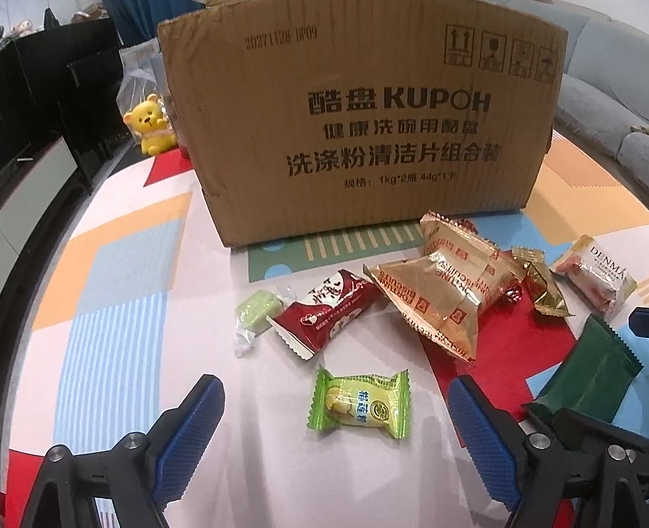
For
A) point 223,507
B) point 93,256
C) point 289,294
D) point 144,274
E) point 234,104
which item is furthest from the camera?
point 93,256

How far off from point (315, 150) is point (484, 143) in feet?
0.338

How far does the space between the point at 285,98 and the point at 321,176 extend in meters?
0.051

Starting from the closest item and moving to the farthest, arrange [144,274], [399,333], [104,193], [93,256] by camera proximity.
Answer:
[399,333] → [144,274] → [93,256] → [104,193]

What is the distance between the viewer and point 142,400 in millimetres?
138

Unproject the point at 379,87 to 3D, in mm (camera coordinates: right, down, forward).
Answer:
(26, -89, 134)

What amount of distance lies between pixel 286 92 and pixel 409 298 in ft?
0.371

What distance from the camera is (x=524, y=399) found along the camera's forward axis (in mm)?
117

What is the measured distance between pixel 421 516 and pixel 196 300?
17.2 cm

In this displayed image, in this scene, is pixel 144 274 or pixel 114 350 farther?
pixel 144 274

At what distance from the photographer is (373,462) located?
11.0cm

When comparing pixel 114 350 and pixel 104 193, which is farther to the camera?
pixel 104 193

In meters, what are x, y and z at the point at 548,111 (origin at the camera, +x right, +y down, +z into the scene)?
(0.142, -0.104, 0.142)

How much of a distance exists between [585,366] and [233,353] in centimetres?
19.2

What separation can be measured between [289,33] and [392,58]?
5.0 cm

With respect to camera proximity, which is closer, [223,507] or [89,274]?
[223,507]

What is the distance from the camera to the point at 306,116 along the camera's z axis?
0.467 ft

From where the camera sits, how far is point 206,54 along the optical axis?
11.0 cm

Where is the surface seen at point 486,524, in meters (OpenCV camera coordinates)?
(0.069, 0.108, 0.081)

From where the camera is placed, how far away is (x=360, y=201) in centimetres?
18.7

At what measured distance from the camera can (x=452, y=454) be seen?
0.352 feet

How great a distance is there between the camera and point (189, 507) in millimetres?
98

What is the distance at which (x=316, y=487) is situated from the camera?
0.105 m
